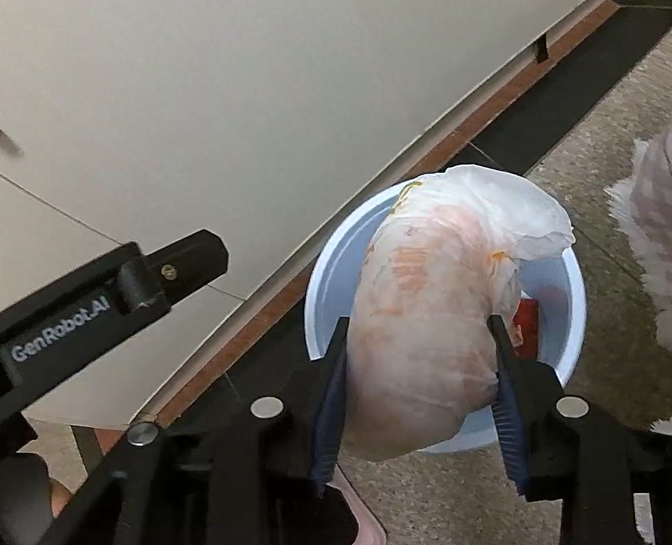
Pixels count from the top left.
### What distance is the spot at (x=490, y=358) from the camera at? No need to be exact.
10 cm.

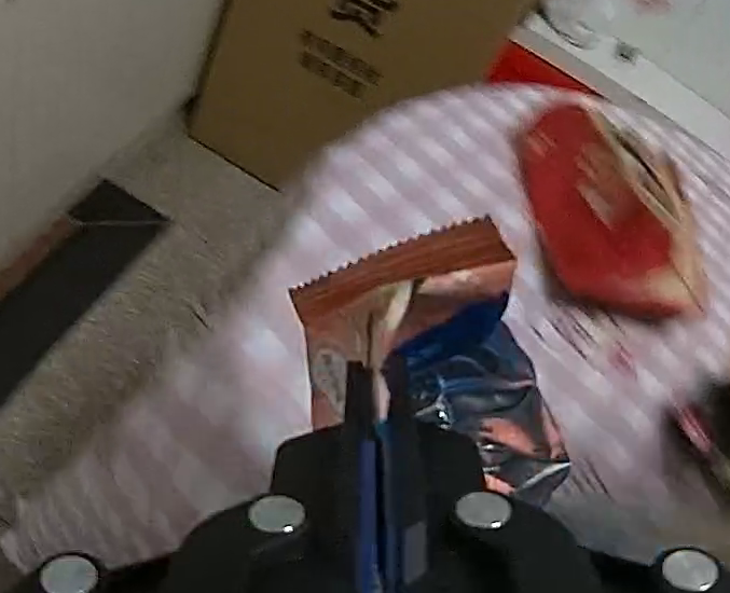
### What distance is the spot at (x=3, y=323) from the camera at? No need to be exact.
89 cm.

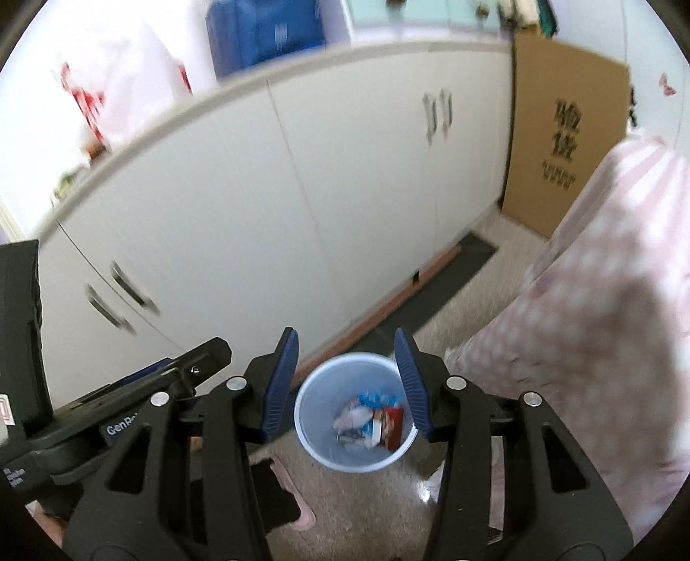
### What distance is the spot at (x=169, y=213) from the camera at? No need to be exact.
33 cm.

